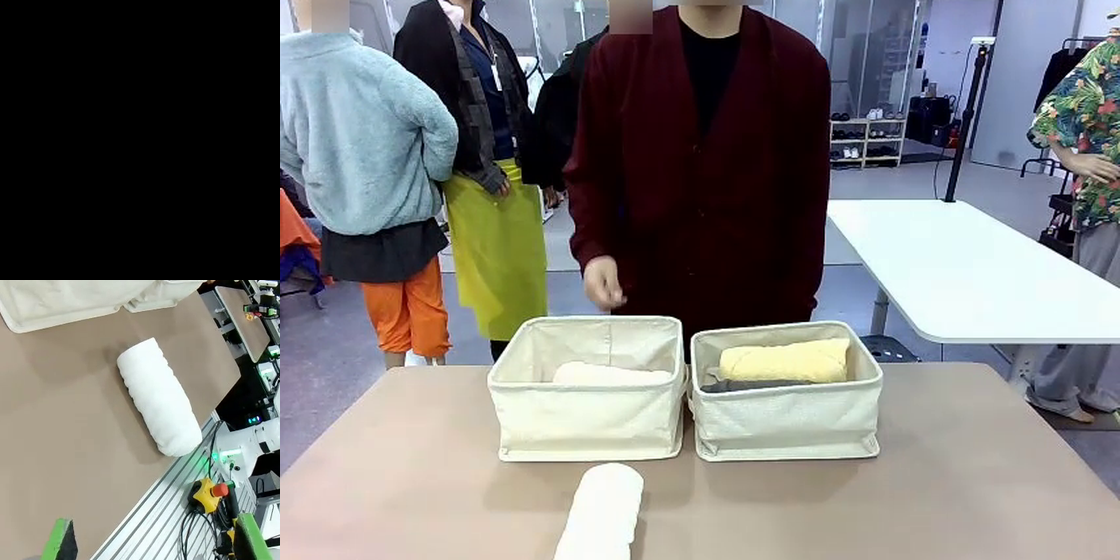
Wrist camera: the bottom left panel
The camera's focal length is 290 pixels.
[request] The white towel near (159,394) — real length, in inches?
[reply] ~8.2 in.
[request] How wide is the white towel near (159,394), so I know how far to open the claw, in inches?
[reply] ~3.4 in.
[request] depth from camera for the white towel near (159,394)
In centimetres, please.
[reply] ~48.3 cm.
